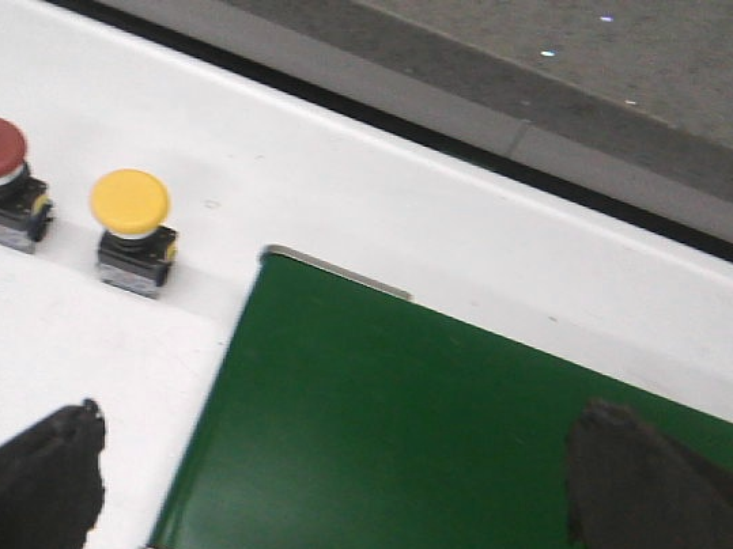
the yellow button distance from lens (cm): 34
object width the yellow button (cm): 4
